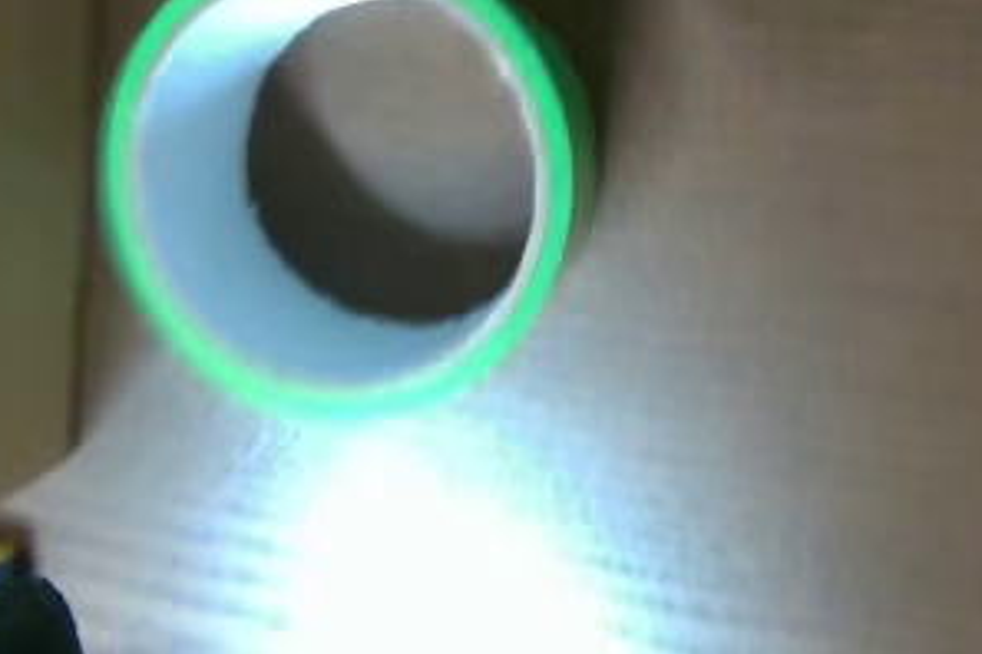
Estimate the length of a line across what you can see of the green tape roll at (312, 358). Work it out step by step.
Actual size ≈ 9.0 cm
Edge pixels: (137, 40), (541, 310)
Apparent size = √((541 - 137)² + (310 - 40)²) = 486 px
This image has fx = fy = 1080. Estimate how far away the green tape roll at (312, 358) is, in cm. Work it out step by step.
Depth = focal length · actual size / apparent size = 1080 · 9.0 / 486 = 20.0 cm
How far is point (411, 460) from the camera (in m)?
0.254
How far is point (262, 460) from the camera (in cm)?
25.8
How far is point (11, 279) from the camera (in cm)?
22.6
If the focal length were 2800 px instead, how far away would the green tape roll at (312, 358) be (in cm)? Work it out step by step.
Depth = focal length · actual size / apparent size = 2800 · 9.0 / 486 = 51.9 cm
